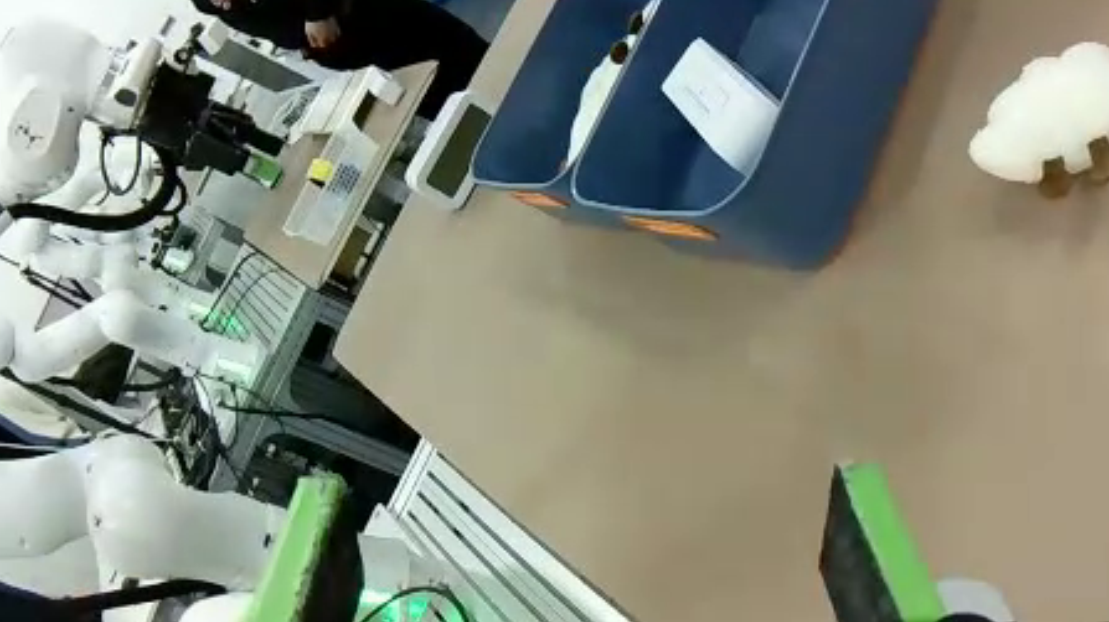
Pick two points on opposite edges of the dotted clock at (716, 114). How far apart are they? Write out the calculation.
Physical span: about 5.0 cm
Opposite edges: (699, 135), (748, 76)
Span in pixels = sqrt((748 - 699)^2 + (135 - 76)^2) = 77 px
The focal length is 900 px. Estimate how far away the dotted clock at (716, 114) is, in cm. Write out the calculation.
Distance = focal length * physical span / span in pixels = 900 * 5.0 / 77 = 58.4 cm
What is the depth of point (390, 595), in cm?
100.3
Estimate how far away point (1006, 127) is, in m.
0.430
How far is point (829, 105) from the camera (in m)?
0.511
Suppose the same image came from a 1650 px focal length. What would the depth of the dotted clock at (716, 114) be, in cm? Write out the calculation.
Distance = focal length * physical span / span in pixels = 1650 * 5.0 / 77 = 107.1 cm
